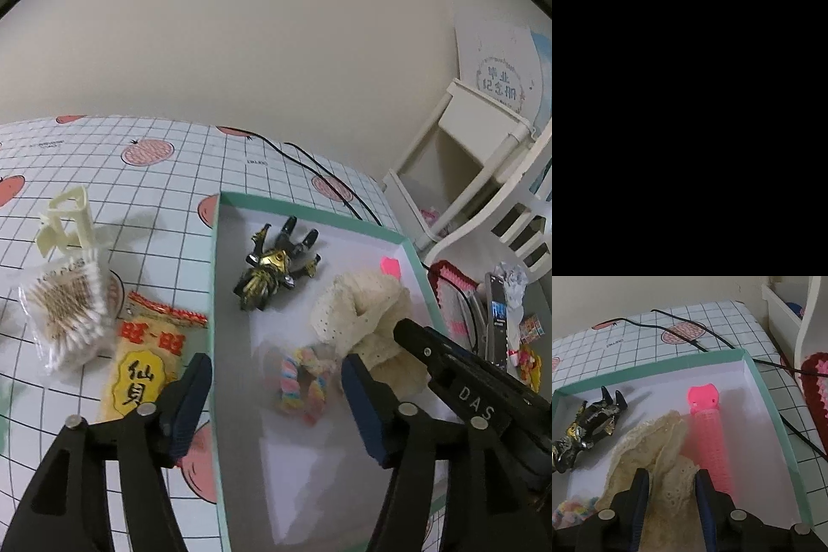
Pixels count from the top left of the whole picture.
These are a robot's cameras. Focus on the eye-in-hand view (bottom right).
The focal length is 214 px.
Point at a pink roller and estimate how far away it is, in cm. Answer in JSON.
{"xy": [708, 441], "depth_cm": 15.8}
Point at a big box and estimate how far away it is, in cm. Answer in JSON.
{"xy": [773, 412], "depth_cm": 16.3}
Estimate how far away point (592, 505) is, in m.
0.16
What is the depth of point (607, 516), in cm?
7.5
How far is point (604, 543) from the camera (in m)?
0.06
